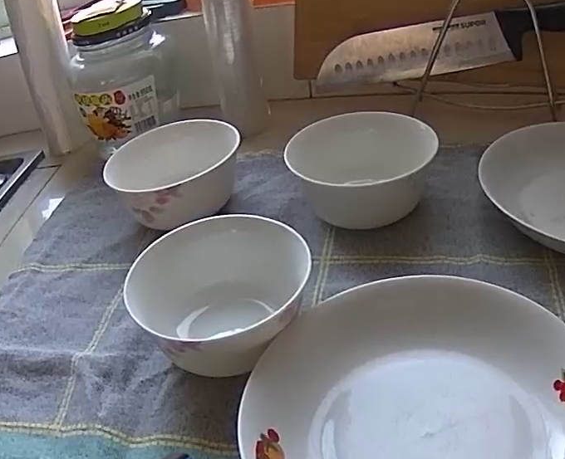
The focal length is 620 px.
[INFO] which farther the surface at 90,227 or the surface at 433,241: The surface at 90,227
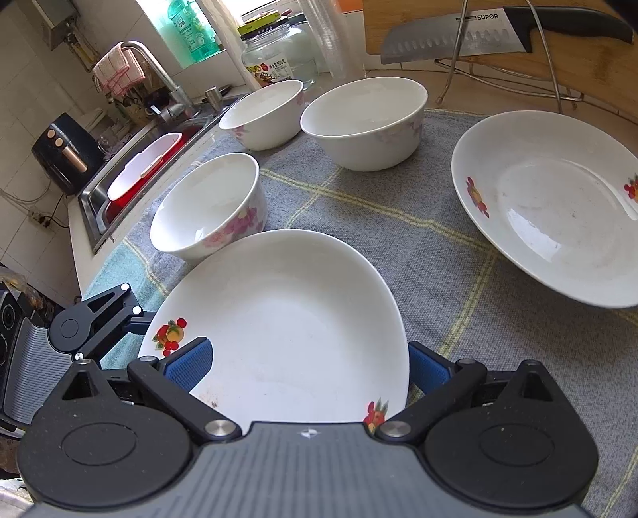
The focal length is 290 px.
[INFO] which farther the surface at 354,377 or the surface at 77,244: The surface at 77,244
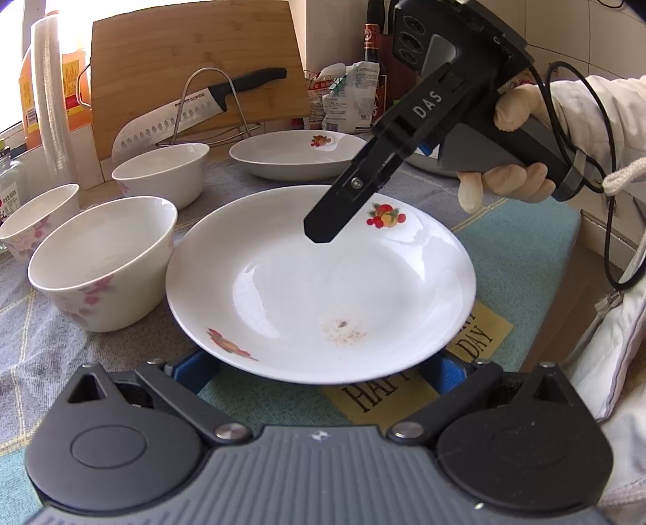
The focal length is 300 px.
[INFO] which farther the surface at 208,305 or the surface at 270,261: The surface at 270,261
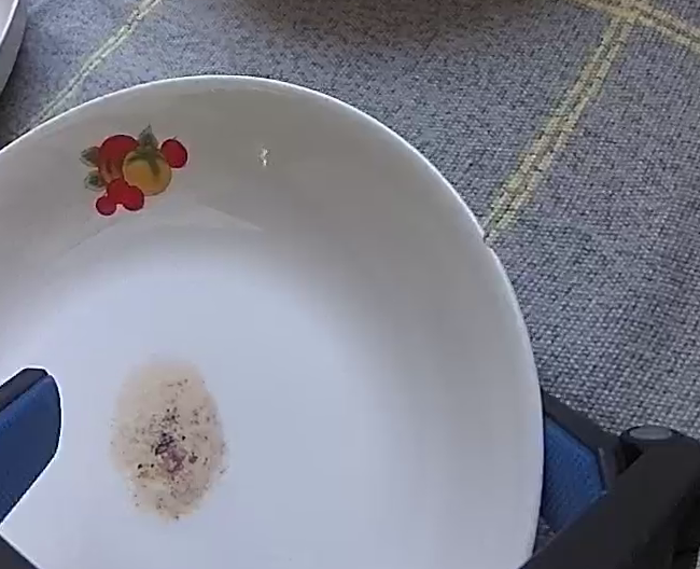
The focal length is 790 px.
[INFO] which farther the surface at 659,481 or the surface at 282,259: The surface at 282,259
